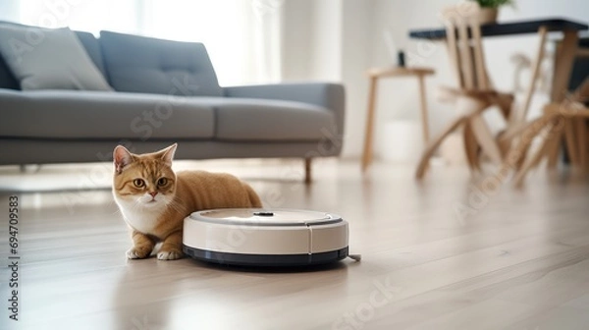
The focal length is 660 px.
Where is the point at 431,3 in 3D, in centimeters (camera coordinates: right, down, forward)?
(116, -137, 557)

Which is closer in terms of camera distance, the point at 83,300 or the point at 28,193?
the point at 83,300

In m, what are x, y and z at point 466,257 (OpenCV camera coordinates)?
(0.35, 0.19, 1.33)

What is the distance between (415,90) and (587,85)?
1901 mm

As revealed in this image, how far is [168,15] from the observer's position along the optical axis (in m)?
2.71

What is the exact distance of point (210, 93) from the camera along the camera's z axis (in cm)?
219

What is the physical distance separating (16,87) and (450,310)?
2.07 meters

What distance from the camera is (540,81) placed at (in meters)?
4.86

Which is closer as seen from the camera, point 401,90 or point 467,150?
point 467,150

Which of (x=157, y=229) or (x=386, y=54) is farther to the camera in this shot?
(x=386, y=54)

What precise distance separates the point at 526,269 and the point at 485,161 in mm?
4147

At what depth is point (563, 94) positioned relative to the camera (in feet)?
11.7

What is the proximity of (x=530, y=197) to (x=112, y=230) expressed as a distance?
1.71 meters

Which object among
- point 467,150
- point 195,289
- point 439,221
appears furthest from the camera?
point 467,150

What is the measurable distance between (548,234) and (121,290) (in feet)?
3.70

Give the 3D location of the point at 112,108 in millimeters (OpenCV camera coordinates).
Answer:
(-635, -197, 2287)

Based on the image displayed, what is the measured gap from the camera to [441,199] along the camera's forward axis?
250cm

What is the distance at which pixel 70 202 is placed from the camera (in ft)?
7.28

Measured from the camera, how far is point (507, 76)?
207 inches

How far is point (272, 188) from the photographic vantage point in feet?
9.30

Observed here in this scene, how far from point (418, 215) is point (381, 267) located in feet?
2.71

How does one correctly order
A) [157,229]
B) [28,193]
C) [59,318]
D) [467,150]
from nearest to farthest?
[59,318]
[157,229]
[28,193]
[467,150]

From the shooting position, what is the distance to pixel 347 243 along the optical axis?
1.24 meters
